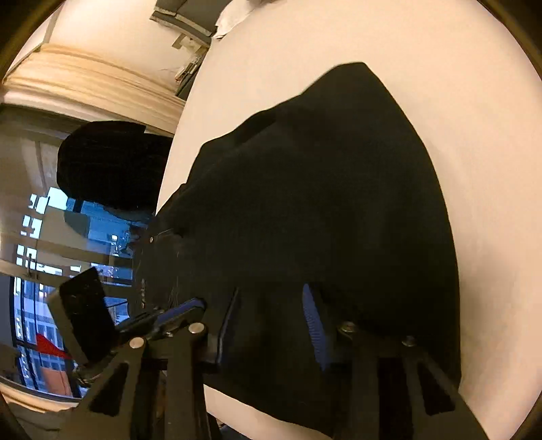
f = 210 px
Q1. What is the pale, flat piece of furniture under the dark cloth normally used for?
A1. Working or putting things on

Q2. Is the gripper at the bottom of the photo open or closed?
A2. Open

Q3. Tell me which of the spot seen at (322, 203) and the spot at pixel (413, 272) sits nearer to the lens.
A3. the spot at pixel (413, 272)

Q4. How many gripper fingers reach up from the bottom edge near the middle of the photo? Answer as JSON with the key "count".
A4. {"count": 2}

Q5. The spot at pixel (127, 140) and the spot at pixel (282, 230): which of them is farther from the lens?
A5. the spot at pixel (127, 140)

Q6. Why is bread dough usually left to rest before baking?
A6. So the yeast can make it rise

